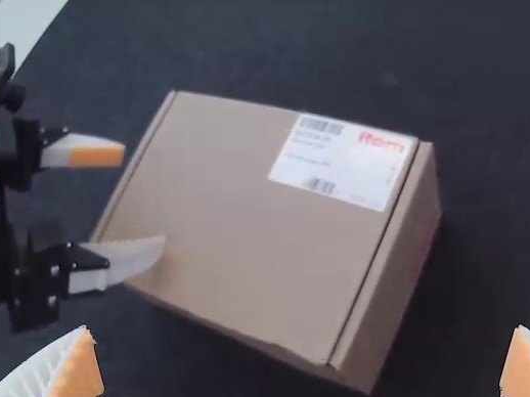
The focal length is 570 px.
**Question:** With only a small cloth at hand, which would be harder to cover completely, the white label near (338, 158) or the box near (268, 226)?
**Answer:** the box

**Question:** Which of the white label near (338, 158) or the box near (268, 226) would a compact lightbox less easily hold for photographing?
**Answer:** the box

